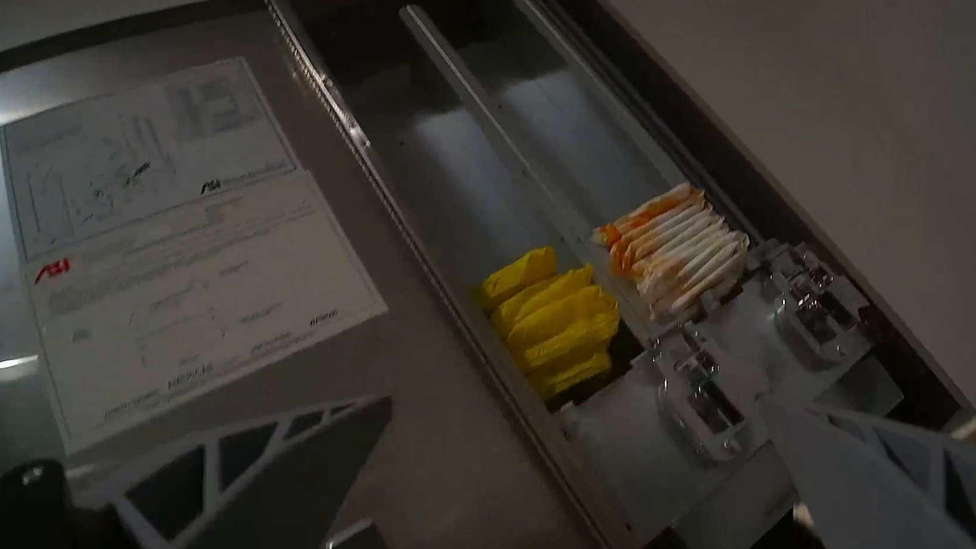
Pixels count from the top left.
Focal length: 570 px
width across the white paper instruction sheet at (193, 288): 20.2 centimeters
